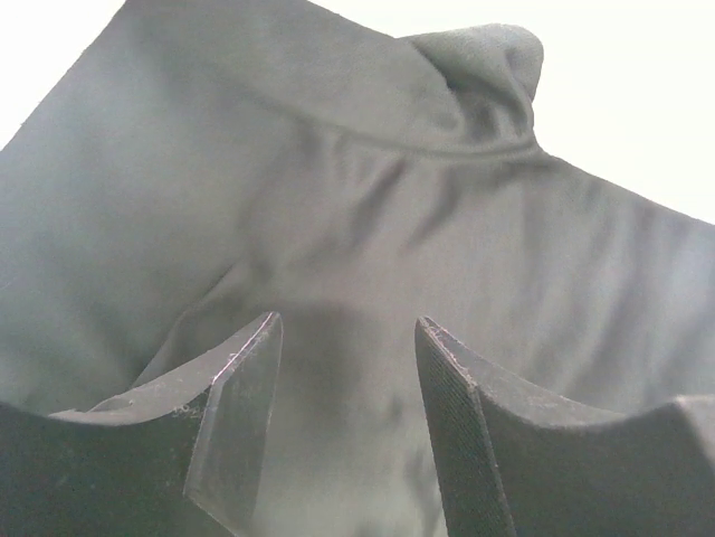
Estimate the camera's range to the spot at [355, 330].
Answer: ~19.3 cm
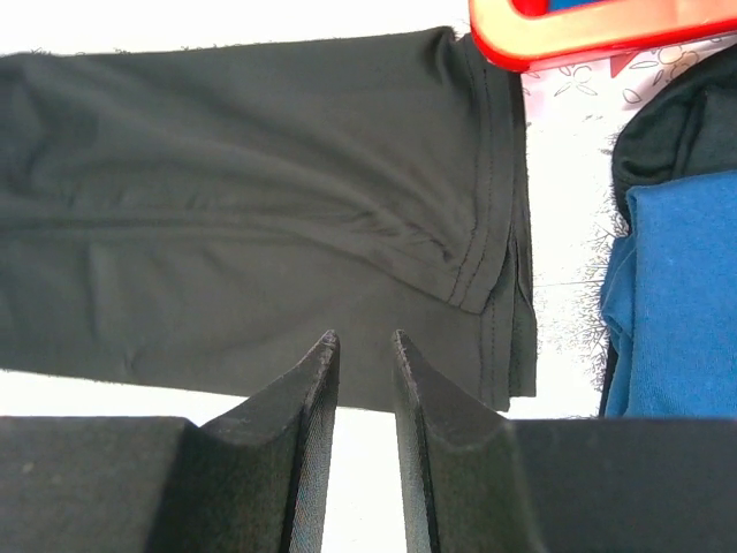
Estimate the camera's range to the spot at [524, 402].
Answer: ~23.8 cm
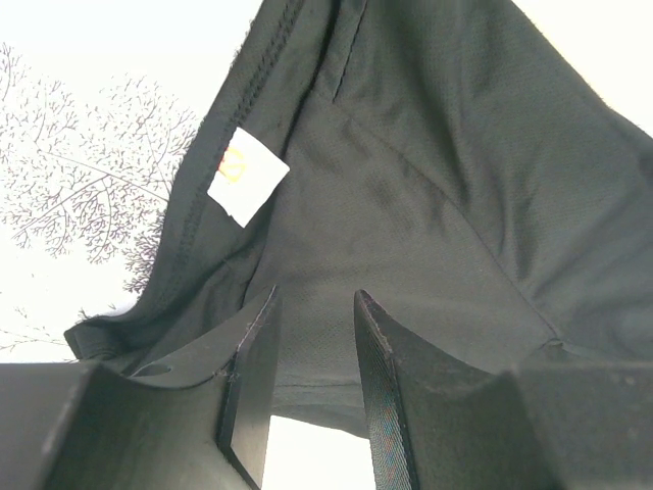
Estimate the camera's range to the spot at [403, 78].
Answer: ~15.8 cm
